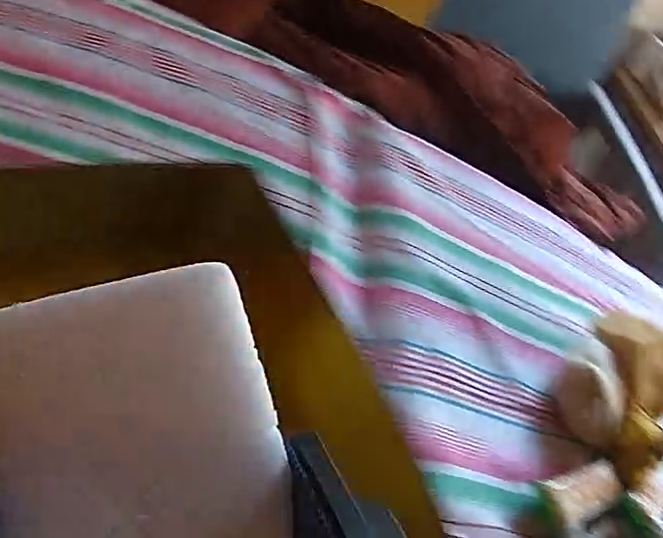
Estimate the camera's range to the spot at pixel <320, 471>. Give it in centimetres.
10.5 cm.

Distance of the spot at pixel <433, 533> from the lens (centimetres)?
22.2 cm.

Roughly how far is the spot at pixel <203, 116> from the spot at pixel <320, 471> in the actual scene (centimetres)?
30.5 cm.

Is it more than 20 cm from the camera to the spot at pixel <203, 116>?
Yes.

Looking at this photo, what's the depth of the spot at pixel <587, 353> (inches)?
15.8 in.

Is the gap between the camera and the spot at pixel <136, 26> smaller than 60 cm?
Yes.

